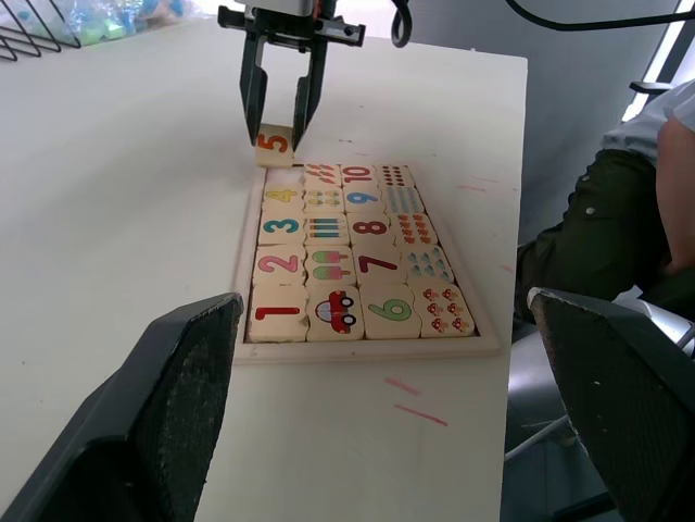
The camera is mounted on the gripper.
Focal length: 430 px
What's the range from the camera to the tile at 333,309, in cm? 21.3
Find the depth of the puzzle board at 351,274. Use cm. 23.5
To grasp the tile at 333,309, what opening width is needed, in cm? 2.7
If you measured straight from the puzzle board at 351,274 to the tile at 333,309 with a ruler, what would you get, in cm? 2.9
